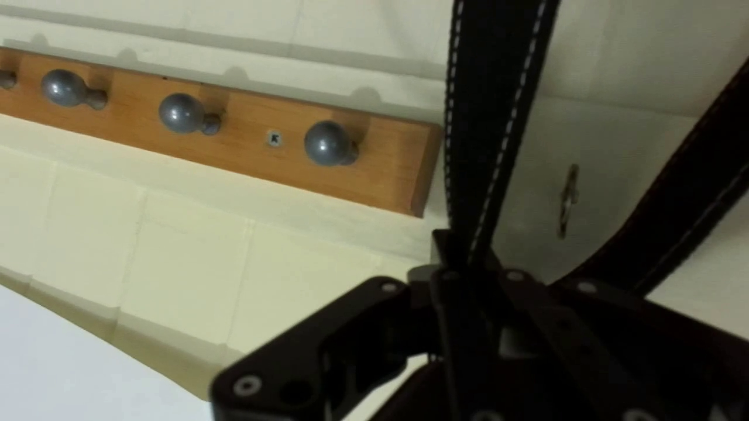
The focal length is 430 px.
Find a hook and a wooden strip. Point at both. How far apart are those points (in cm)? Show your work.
Hook: pixel (567, 202), depth ≈ 18.4 cm
Wooden strip: pixel (251, 135), depth ≈ 22.3 cm
Difference in the image plane ≈ 15.1 cm
Depth difference = 22.3 - 18.4 = 3.9 cm
Distance = √(difference in the image plane² + depth difference²) = √(15.1² + 3.9²) = 15.6 cm
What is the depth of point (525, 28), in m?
0.113
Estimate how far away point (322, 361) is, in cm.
9.3
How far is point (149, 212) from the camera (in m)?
0.277
